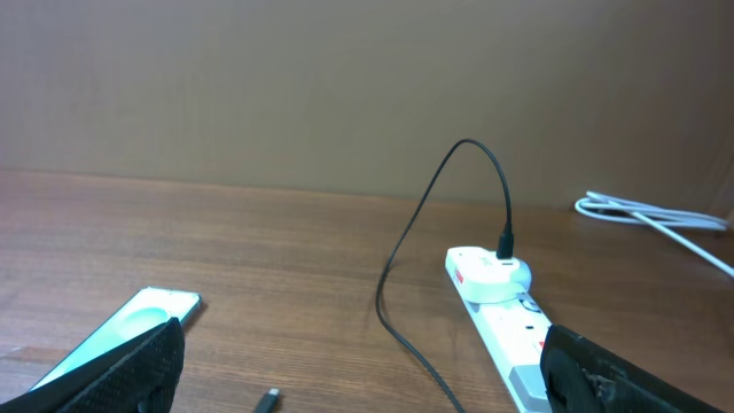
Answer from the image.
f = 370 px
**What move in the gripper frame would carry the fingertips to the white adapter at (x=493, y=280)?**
12.3 cm right, 14.1 cm down and 22.1 cm forward

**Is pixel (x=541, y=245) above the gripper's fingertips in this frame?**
Yes

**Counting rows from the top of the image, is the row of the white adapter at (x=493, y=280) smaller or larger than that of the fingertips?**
Smaller

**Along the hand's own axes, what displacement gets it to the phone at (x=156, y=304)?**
20.4 cm left, 16.8 cm down and 21.6 cm forward

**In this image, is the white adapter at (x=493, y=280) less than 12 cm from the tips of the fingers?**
No

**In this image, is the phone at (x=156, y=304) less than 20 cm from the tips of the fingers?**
No

